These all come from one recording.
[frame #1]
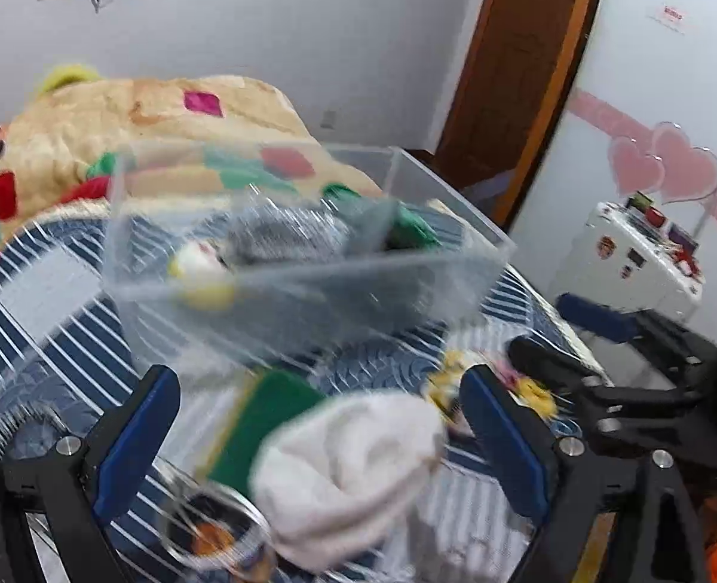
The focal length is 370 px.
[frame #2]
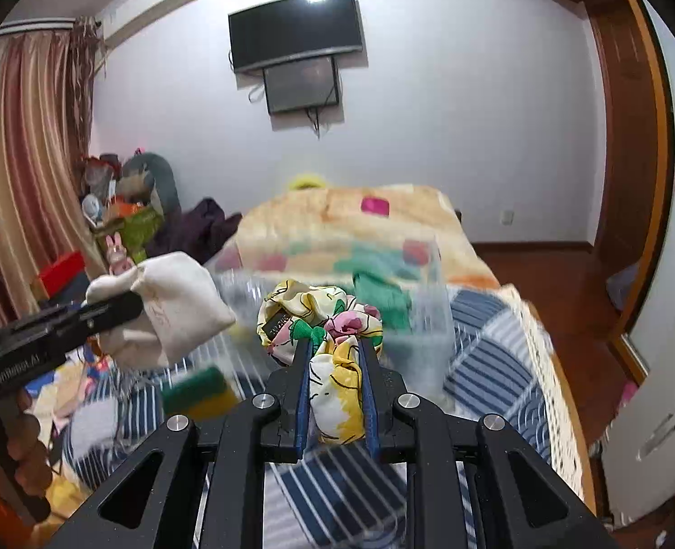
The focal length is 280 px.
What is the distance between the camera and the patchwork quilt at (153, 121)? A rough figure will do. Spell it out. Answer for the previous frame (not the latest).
fifty-four centimetres
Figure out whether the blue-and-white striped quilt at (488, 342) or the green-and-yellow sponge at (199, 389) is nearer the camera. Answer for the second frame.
the green-and-yellow sponge
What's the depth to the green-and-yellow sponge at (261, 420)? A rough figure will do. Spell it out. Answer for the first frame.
fifteen centimetres
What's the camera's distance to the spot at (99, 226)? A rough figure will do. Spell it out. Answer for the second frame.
one hundred twenty-five centimetres
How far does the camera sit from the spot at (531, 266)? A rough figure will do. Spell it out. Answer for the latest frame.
one hundred forty-nine centimetres
